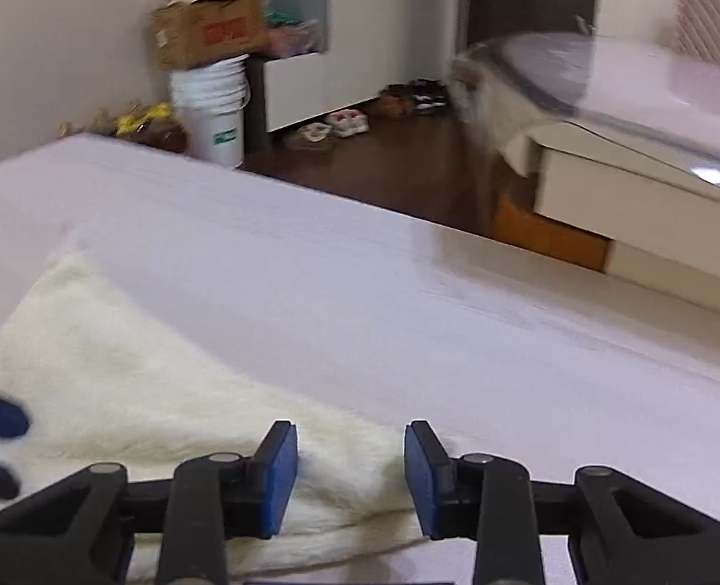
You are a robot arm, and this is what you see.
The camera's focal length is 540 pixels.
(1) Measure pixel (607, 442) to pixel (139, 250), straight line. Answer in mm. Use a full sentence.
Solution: A string stretched from pixel (607, 442) to pixel (139, 250) would measure 284 mm.
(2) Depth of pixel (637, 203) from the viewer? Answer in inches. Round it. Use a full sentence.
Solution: Pixel (637, 203) sits 10 in from the camera.
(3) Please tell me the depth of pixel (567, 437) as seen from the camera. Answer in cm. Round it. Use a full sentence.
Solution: Measured from the camera, pixel (567, 437) is 20 cm away.
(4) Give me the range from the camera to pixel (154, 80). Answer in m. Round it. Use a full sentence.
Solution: Pixel (154, 80) has a depth from the camera of 2.07 m.
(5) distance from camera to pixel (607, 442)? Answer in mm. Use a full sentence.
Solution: The range from the camera to pixel (607, 442) is 200 mm.
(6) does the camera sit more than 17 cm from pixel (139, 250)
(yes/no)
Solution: yes
